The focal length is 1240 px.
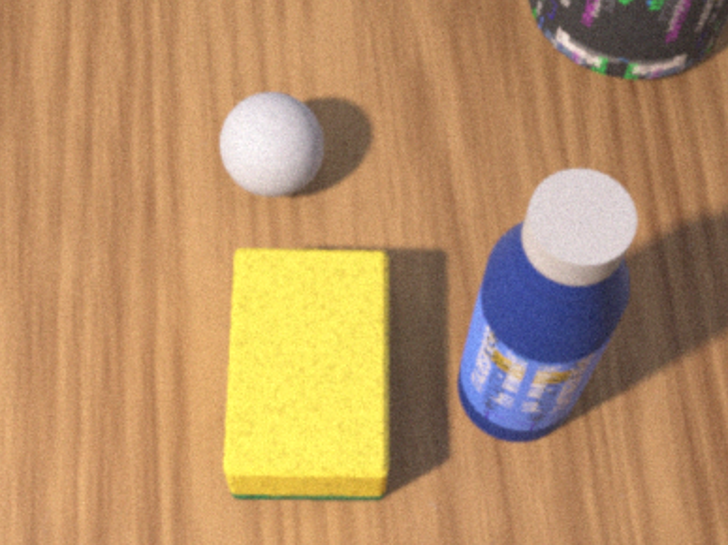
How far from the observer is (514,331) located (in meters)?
0.370

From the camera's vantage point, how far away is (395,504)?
17.40 inches

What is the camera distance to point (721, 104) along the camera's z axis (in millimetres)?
519

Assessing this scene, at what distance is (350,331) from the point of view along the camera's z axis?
0.434 m

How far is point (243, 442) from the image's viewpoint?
0.416 meters
